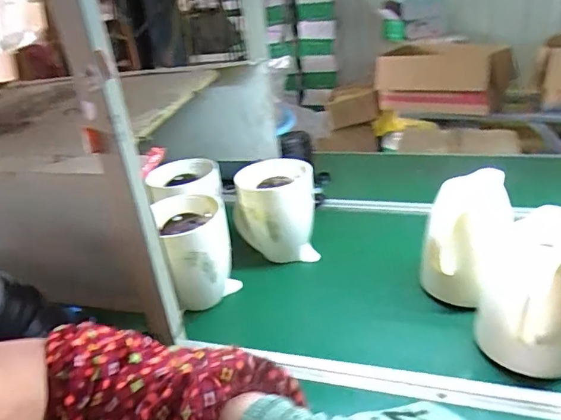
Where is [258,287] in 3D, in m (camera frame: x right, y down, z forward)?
(-0.050, 0.175, 1.063)

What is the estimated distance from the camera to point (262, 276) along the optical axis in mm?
1056

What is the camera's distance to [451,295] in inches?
32.01

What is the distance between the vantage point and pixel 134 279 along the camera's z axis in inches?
30.57

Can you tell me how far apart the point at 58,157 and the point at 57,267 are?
18.6 cm

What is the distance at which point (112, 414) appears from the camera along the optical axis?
28.2 cm

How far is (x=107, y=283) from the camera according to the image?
78.7 cm

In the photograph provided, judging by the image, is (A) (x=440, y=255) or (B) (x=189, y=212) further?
(B) (x=189, y=212)

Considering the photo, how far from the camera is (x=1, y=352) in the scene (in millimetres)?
308

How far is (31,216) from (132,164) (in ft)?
0.828

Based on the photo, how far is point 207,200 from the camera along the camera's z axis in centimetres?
87.6

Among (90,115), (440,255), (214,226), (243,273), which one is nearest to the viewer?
(90,115)

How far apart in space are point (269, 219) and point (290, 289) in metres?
0.194

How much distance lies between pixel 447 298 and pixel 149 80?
0.845 meters

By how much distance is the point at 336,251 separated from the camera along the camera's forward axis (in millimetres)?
1087

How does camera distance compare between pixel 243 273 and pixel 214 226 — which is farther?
pixel 243 273

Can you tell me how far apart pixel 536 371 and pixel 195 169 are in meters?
0.774

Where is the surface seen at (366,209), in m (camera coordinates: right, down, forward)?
(0.225, -0.001, 1.235)

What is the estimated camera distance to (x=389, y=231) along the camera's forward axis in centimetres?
113.0

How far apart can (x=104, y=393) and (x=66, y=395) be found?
23 mm

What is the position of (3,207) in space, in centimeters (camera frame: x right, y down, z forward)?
(-46.1, -0.3, 78.4)

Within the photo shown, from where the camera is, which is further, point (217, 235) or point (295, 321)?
point (295, 321)

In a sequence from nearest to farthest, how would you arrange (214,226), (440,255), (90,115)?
(90,115), (440,255), (214,226)
